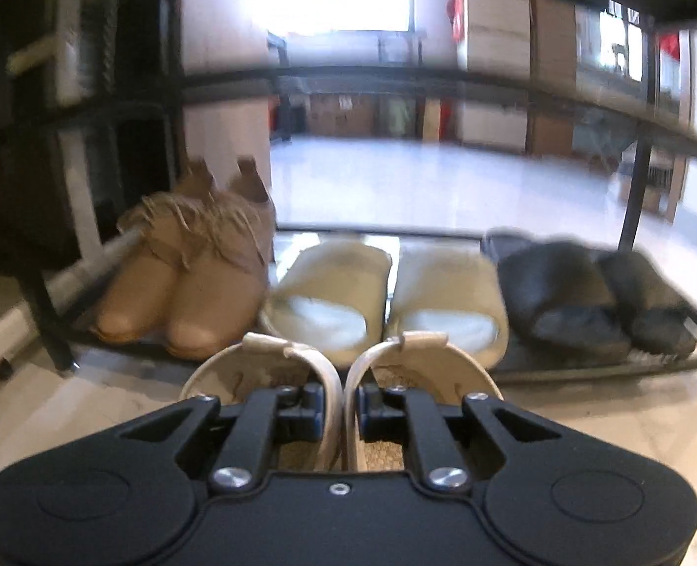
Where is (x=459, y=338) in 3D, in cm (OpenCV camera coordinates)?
(8.3, 4.2, 26.6)

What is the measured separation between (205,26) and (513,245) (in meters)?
0.63

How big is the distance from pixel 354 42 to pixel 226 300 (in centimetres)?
288.4

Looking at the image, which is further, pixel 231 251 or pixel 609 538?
pixel 231 251

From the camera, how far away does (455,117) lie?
245.9 centimetres

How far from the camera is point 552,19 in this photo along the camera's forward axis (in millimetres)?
1690

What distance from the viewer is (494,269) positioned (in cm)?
33.2

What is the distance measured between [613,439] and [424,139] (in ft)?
8.75

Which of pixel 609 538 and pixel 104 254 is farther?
pixel 104 254

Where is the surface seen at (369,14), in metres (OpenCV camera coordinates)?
(0.177, -2.109, 2.321)

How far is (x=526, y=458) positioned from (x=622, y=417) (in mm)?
321

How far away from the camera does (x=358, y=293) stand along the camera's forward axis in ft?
0.96

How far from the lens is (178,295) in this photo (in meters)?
0.28

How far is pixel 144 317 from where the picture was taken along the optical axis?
0.29m

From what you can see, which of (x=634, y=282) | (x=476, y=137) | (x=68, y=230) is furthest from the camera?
(x=476, y=137)

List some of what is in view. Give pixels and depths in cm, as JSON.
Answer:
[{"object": "black shoe rack", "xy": [586, 370], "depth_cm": 24.4}]

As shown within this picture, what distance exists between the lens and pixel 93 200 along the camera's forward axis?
418mm

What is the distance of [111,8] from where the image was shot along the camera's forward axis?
0.35 meters
